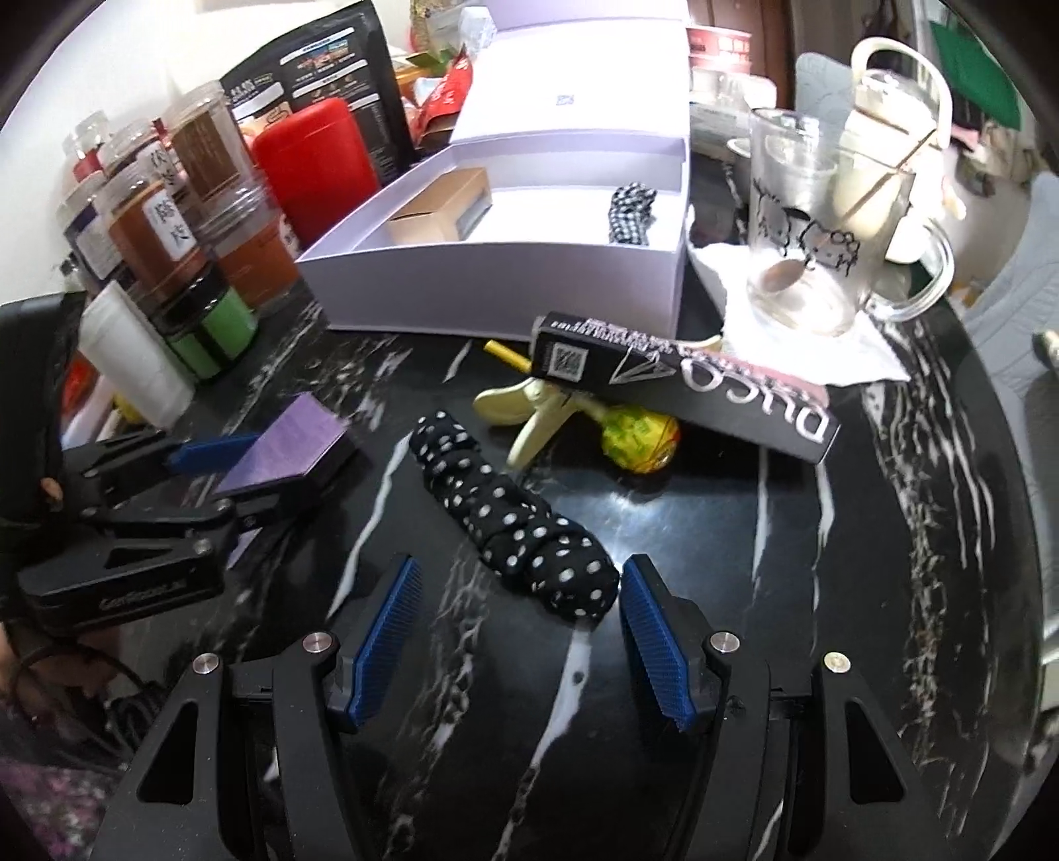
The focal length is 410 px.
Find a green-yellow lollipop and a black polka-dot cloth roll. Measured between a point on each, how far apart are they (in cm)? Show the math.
Green-yellow lollipop: at (639, 438), depth ≈ 13.3 cm
Black polka-dot cloth roll: at (517, 517), depth ≈ 13.5 cm
Gap in the image plane ≈ 4.9 cm
Depth gap = 13.5 − 13.3 = 0.2 cm
Total distance = √(gap in the image plane² + depth gap²) = √(4.9² + 0.2²) = 4.9 cm
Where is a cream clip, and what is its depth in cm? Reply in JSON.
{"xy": [530, 411], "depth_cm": 16.5}
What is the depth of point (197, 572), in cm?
9.4
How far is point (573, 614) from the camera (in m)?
0.126
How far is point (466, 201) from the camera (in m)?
0.267
